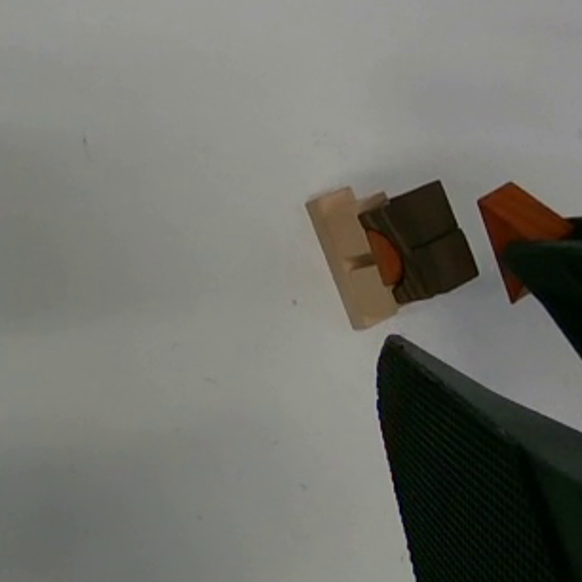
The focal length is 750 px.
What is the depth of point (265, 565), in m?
0.43
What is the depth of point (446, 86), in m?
0.56
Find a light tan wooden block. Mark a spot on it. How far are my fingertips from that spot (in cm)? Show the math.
Where the fingertips would meet: pixel (157, 344), depth ≈ 14.9 cm
Light tan wooden block: pixel (335, 212), depth ≈ 47.3 cm
Ahead = object depth − fingertip depth = 47.3 − 14.9 = 32.4 cm
Right of the fingertips ≈ 10.0 cm
Down from the fingertips ≈ -4.5 cm
Straight-line distance = √(ahead² + right² + down²) = √(32.4² + 10.0² + (-4.5)²) = 34.2 cm
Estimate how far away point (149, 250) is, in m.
0.44
